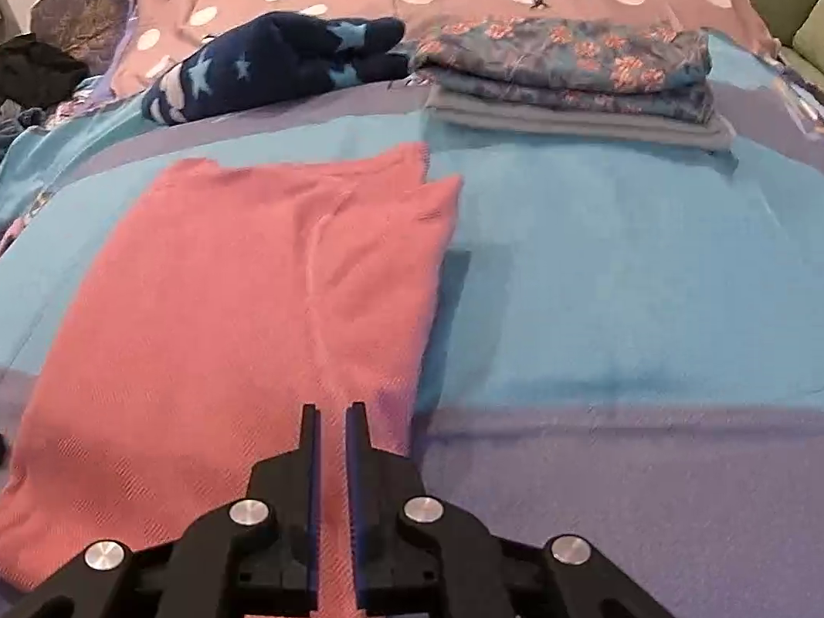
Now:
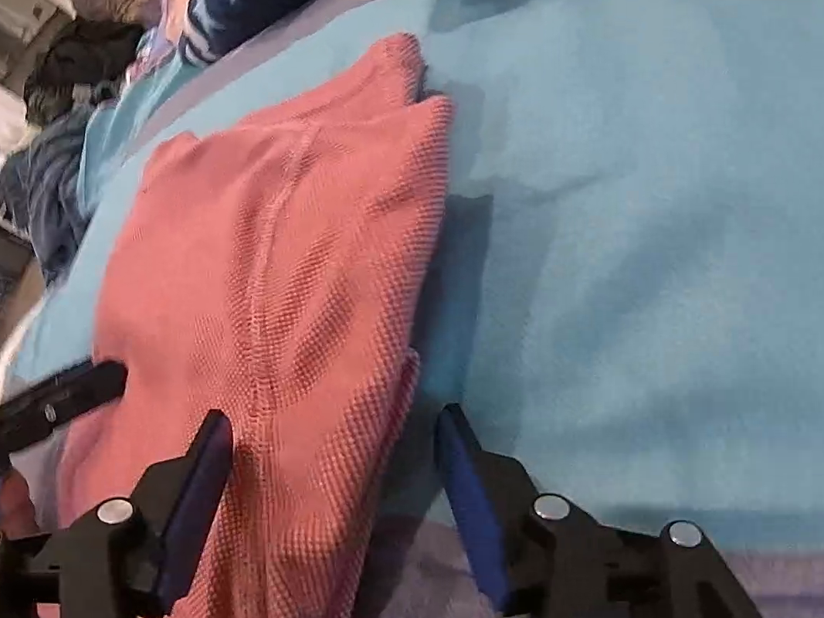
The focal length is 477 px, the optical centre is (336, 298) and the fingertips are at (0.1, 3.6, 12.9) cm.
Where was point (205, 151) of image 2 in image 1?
[241, 175]
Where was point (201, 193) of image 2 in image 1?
[239, 204]
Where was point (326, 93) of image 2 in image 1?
[358, 165]
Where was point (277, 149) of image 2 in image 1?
[321, 190]
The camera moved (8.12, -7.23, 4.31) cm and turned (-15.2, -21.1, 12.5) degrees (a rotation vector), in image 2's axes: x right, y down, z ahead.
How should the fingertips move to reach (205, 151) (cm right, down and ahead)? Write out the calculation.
Match in image 1: (241, 175)
Lens distortion: small
With the camera's turn undone = (241, 175) rotated by (15.2, 21.1, -12.5) degrees = (376, 36)
Shift in x = 376 − 205 = 171 px
Pixels from centre = 376 − 336 = 40 px
Depth = (focal length × move right − pixels from centre × move ahead) ÷ shift = (477 × 8.12 − 40 × 4.31) ÷ 171 = (3873.24 − 172.4) ÷ 171 = 3700.84 ÷ 171 = 21.6 cm
Right of the camera ≈ -6.3 cm
Down from the camera ≈ -7.1 cm
From the fingertips = (right, down, depth) − fingertips = (-6.3, -7.1, 21.6) − (0.1, 3.6, 12.9) = (-6.4, -10.7, 8.7) cm
Between the fingers? no
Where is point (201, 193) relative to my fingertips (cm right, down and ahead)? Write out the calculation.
Match in image 1: (239, 204)
Lens distortion: small
With the camera's turn undone = (239, 204) rotated by (15.2, 21.1, -12.5) degrees = (381, 70)
Shift in x = 381 − 201 = 180 px
Pixels from centre = 381 − 336 = 45 px
Depth = (focal length × move right − pixels from centre × move ahead) ÷ shift = (477 × 8.12 − 45 × 4.31) ÷ 180 = (3873.24 − 193.95) ÷ 180 = 3679.29 ÷ 180 = 20.4 cm
Right of the camera ≈ -6.1 cm
Down from the camera ≈ -4.7 cm
From the fingertips = (right, down, depth) − fingertips = (-6.1, -4.7, 20.4) − (0.1, 3.6, 12.9) = (-6.2, -8.3, 7.5) cm
Between the fingers? no
